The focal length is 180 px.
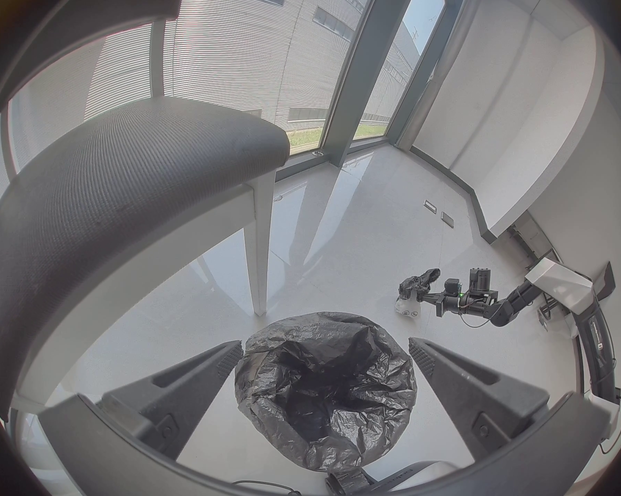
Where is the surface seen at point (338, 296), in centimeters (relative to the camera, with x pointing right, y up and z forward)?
(8.8, -15.5, 55.6)

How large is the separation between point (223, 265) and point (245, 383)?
40.0 centimetres

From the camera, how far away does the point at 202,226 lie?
130 mm

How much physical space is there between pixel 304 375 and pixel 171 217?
27.1 cm

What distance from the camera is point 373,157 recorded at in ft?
4.82

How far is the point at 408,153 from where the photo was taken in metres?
2.08

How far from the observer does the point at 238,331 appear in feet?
1.39

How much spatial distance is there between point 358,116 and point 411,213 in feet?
2.18

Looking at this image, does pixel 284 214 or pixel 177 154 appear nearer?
pixel 177 154

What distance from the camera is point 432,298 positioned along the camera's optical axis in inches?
17.61

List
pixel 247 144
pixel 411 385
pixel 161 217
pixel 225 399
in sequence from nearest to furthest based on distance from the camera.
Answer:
pixel 161 217
pixel 247 144
pixel 411 385
pixel 225 399

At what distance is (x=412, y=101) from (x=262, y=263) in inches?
101.60

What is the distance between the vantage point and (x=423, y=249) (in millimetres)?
820

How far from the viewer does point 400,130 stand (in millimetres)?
1883

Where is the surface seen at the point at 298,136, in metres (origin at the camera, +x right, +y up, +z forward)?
(-0.068, 0.607, 0.885)

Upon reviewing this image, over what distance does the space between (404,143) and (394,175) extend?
1.10 m

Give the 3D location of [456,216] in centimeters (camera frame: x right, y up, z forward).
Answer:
(126.2, 29.0, 125.4)

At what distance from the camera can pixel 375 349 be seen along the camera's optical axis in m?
0.24

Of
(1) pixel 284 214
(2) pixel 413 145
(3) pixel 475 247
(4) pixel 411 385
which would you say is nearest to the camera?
(4) pixel 411 385

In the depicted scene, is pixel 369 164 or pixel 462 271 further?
pixel 369 164

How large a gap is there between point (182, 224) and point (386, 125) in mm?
2529

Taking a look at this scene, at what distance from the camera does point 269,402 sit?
169mm

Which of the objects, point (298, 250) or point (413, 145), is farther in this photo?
point (413, 145)
